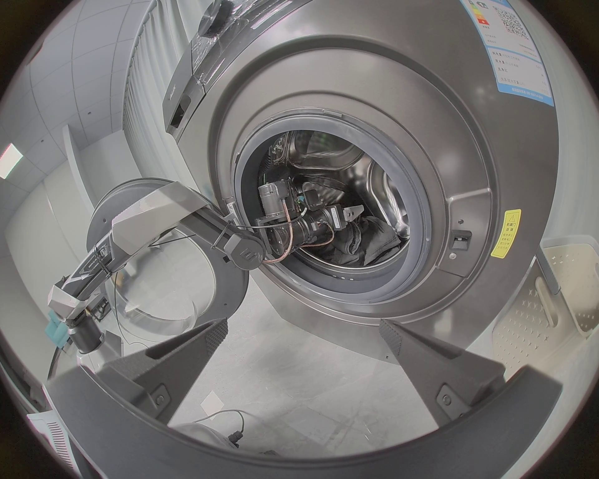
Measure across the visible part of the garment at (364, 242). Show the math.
Real size ≈ 15.5 cm
Endpoints: (336, 264), (389, 225)
Size in the image = √((389 - 336)² + (264 - 225)²) = 66 px
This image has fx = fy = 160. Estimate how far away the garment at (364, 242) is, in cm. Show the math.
Distance = focal length · real size / size in the image = 160 · 15.5 / 66 = 37.6 cm
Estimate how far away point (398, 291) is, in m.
0.206
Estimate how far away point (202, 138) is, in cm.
23.6
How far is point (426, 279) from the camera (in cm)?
17.1
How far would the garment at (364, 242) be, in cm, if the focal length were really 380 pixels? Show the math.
Distance = focal length · real size / size in the image = 380 · 15.5 / 66 = 89.2 cm
